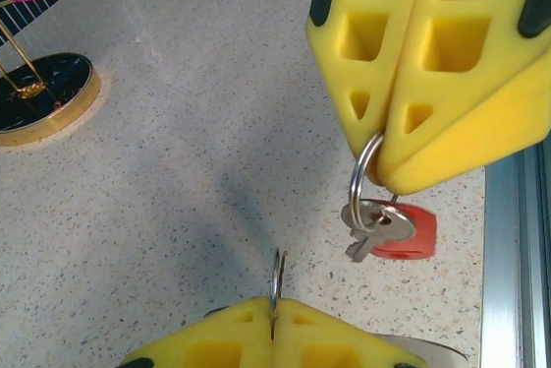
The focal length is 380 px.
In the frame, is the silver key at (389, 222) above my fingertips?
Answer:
Yes
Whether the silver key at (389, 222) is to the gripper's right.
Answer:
Yes
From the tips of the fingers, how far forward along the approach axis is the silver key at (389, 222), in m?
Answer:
0.015
